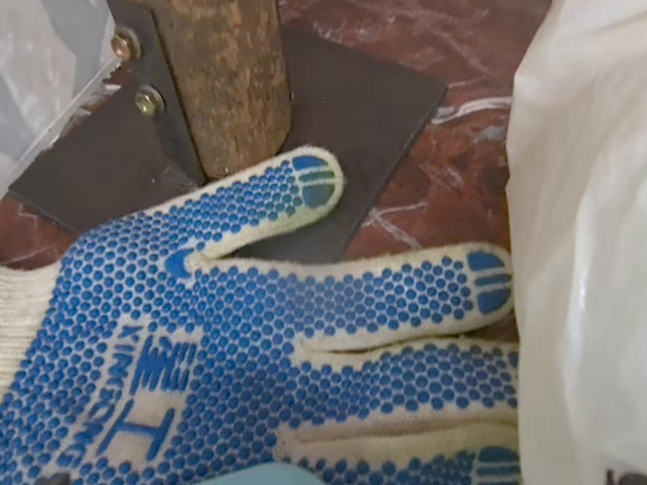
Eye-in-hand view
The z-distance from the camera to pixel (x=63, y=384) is 185 mm.
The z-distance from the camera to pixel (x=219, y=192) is 212 mm.
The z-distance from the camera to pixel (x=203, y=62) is 179 mm.
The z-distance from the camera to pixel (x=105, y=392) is 183 mm.
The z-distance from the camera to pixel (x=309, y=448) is 161 mm.
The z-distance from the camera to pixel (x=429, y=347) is 172 mm.
